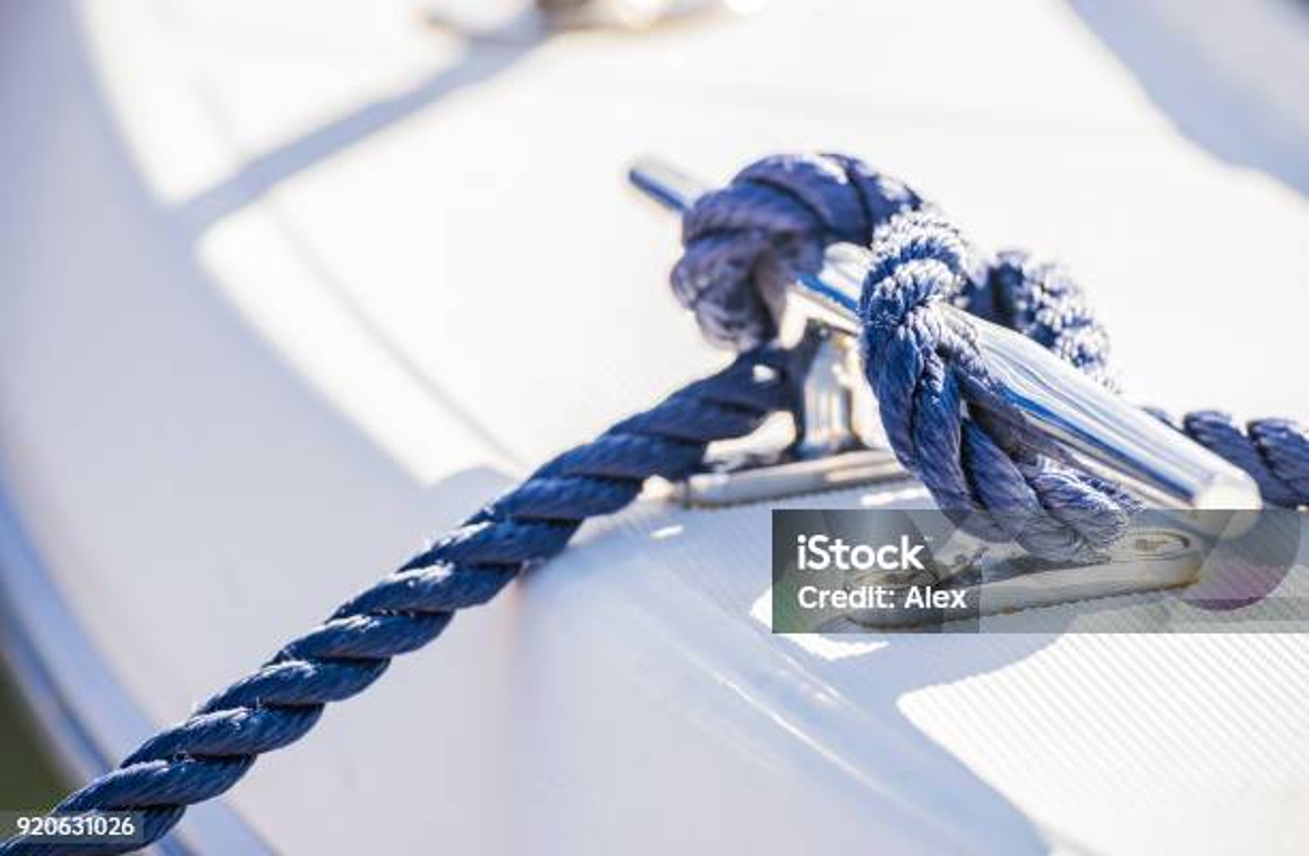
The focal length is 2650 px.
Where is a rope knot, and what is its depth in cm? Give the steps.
Location: (967, 403)
Edges: (878, 245), (1061, 557)
Size in pixels = sqrt((1061 - 878)^2 + (557 - 245)^2) = 362 px
Actual size: about 9.6 cm
Distance from the camera = focal length * actual size / size in pixels = 2650 * 9.6 / 362 = 70.3 cm
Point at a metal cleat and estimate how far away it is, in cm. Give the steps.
Location: (1014, 367)
Edges: (634, 182), (1258, 491)
Size in pixels = sqrt((1258 - 634)^2 + (491 - 182)^2) = 696 px
Actual size: about 19.9 cm
Distance from the camera = focal length * actual size / size in pixels = 2650 * 19.9 / 696 = 75.8 cm
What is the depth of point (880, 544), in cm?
73.6
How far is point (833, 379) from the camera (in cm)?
78.2
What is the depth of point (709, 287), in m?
0.795
